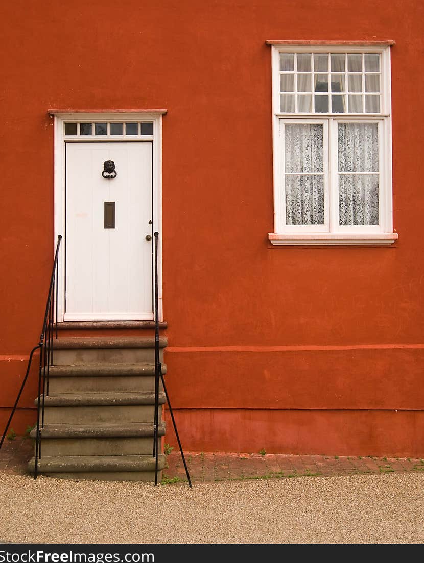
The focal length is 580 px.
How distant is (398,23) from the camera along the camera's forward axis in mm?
6208

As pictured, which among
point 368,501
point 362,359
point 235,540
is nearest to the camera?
point 235,540

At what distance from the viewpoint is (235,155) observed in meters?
6.19

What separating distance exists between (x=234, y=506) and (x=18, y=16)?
5354 mm

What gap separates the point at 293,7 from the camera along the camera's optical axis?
243 inches

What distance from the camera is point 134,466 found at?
497 cm

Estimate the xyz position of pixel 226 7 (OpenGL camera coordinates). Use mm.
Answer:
(150, 2931, -6172)

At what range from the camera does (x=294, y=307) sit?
6.14 m

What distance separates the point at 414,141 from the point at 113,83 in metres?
3.30

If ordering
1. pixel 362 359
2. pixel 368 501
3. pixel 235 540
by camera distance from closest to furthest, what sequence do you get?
1. pixel 235 540
2. pixel 368 501
3. pixel 362 359

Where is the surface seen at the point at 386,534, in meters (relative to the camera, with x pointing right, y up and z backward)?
(1.26, -1.83, -4.17)

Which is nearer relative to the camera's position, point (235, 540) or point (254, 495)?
point (235, 540)

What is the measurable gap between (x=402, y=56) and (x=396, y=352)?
3.19 meters

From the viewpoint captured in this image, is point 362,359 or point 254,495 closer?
point 254,495

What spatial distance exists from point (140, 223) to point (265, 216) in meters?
1.35

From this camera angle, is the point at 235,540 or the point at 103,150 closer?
the point at 235,540

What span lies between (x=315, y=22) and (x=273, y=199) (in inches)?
76.9

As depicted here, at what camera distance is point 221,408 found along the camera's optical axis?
19.8 ft

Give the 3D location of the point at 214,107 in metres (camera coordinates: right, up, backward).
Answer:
(0.03, 1.87, -6.19)

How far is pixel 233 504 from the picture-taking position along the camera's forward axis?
4.66m

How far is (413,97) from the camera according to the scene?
622 centimetres

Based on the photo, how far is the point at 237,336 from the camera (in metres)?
6.12

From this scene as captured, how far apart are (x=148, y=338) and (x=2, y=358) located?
61.8 inches
